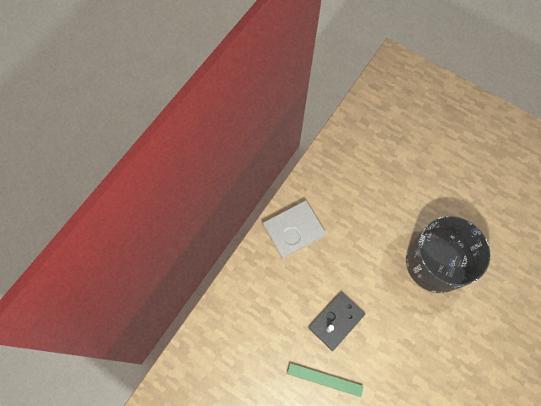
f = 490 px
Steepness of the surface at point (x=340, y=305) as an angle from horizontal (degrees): 0 deg
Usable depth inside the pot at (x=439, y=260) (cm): 11 centimeters
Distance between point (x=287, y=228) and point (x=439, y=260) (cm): 37 centimeters
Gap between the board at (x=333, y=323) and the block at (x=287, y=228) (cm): 13 centimeters
